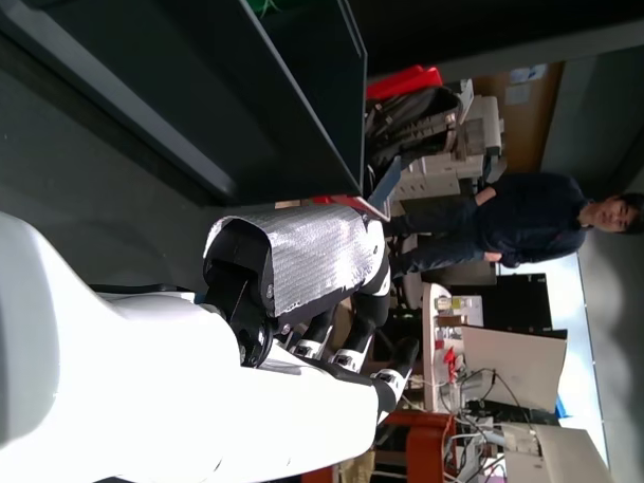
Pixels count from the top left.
From the viewpoint of this photo, the spot at pixel (408, 114) is 1.20 m away.
The actual distance between the person at (527, 224) and the spot at pixel (33, 190) is close to 2.17 m.
The spot at pixel (521, 22) and the spot at pixel (69, 33) sit about 2.67 m from each other.
From the viewpoint of this photo, the person at (527, 224) is 2.03 m away.
